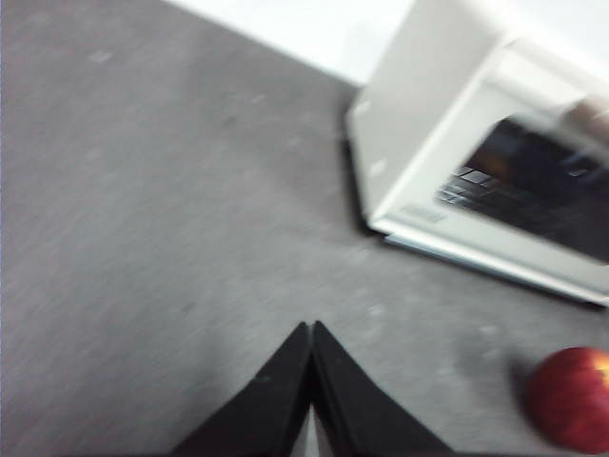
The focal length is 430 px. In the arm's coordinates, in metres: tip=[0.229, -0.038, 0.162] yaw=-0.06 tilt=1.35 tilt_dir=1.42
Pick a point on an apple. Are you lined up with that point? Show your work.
Apple: pixel (571, 394)
Spot straight below the gripper: below the picture
Offset right in the picture: about 0.247 m
Offset up in the picture: about 0.109 m
Picture right, in the arm's axes = (cos(yaw), sin(yaw)) = (cos(-0.06), sin(-0.06)) = (0.998, -0.060)
Picture up, in the arm's axes = (-sin(yaw), cos(yaw)) = (0.060, 0.998)
Move = offset right * picture right + offset up * picture up = 0.247 * (0.998, -0.060) + 0.109 * (0.060, 0.998) = (0.253, 0.094) m
Target = tip + move = (0.229, -0.038) + (0.253, 0.094) = (0.482, 0.056) m
Length of the move = sqrt(0.253^2 + 0.094^2) = 0.270 m
Lined up (within 0.02 m)? 0.270 >= 0.02, so no
